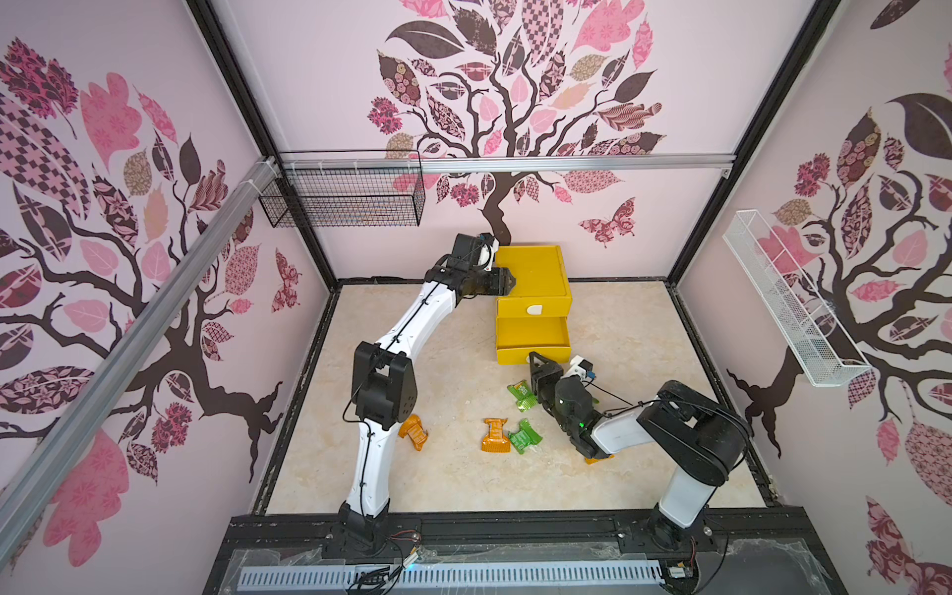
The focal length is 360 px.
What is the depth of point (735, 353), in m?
0.960
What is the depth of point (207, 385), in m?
0.729
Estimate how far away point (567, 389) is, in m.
0.707
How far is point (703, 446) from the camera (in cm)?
47.9
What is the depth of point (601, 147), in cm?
94.5
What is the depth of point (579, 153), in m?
0.959
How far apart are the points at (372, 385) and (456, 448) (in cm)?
37.5
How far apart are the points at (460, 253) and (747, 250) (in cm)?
74.0
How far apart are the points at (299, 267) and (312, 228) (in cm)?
13.1
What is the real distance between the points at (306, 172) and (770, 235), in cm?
115.9
